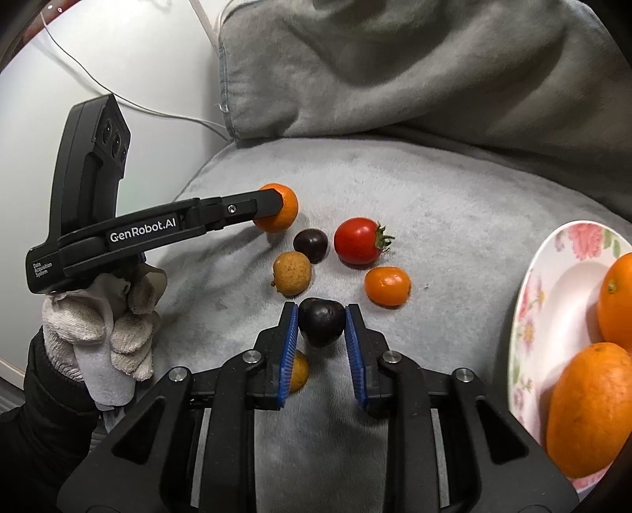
Question: What's the distance to the dark purple plum at pixel (321, 327) from the camera position? Roughly is fine.
Answer: 4 in, roughly.

Question: Tell me the distance between the camera and pixel (287, 83). Roughly is fine.
Answer: About 10 in.

Question: I want to know how far pixel (450, 227) is from the camera. Roughly is fine.
Answer: That's 6 in.

Question: Depth reading at pixel (478, 332)? Roughly is fine.
Answer: Roughly 4 in from the viewpoint.

Question: Work out how far pixel (518, 196) is from the camera's viewpoint. Roughly is fine.
Answer: Around 6 in.

Question: How far away does pixel (171, 322) sit from the point where this was shot? Roughly is fine.
Answer: Depth: 7 in.

